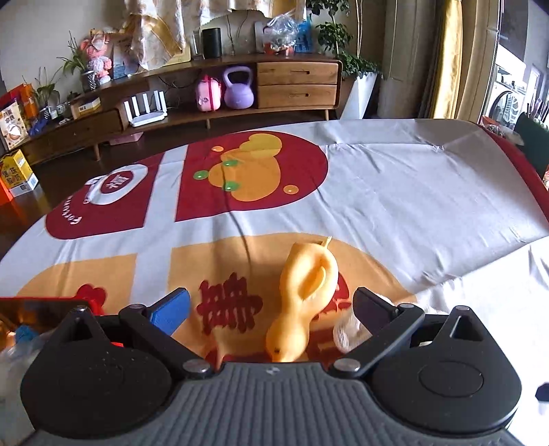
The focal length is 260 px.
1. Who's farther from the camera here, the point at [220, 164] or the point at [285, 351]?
The point at [220, 164], I'd say.
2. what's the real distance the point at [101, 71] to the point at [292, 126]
It comes to 1.592 m.
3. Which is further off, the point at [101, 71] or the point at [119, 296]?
The more distant is the point at [101, 71].
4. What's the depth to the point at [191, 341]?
0.182 m from the camera.
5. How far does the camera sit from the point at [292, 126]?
The camera is 0.464 m from the point at [292, 126].
